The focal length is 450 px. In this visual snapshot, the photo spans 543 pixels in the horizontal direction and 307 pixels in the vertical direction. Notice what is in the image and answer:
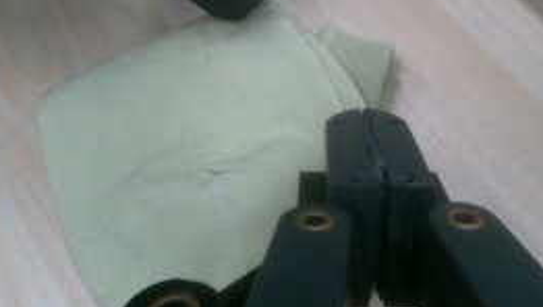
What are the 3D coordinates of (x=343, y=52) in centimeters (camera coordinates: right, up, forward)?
(2.2, 3.0, 13.2)

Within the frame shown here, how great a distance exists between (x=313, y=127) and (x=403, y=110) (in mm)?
35

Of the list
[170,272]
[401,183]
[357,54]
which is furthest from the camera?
[357,54]

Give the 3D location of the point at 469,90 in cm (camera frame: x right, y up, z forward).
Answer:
(6.2, 2.0, 13.5)

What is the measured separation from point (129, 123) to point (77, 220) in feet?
0.097

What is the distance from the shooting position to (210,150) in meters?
0.122

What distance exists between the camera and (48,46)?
0.560 feet

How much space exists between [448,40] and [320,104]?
0.184 feet

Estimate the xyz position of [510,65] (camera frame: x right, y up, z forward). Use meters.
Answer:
(0.077, 0.028, 0.136)

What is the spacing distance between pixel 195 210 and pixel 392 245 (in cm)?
5.5

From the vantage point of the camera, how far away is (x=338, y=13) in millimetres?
155

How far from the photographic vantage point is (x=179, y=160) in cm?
12.2

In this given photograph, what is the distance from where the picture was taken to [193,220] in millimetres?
110

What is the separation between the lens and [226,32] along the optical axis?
14.1 cm

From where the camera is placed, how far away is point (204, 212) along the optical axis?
0.110 m

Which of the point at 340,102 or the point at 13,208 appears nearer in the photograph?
the point at 340,102

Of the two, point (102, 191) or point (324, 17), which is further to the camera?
point (324, 17)

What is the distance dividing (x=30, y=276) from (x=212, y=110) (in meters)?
0.069

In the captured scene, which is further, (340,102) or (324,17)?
(324,17)

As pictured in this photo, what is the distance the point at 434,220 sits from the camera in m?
0.064

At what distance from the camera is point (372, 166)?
0.247ft

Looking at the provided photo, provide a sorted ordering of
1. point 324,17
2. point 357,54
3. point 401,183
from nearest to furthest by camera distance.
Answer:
point 401,183
point 357,54
point 324,17

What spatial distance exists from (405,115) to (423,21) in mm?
37
